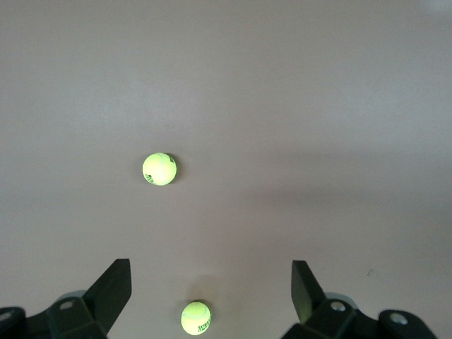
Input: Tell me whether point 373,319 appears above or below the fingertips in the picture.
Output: Below.
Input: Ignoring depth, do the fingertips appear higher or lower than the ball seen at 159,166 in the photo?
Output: Lower.
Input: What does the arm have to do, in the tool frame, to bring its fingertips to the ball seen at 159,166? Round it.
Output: 13 cm left, then 4 cm up, then 39 cm forward.
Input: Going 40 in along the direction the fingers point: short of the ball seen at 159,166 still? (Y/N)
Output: N.
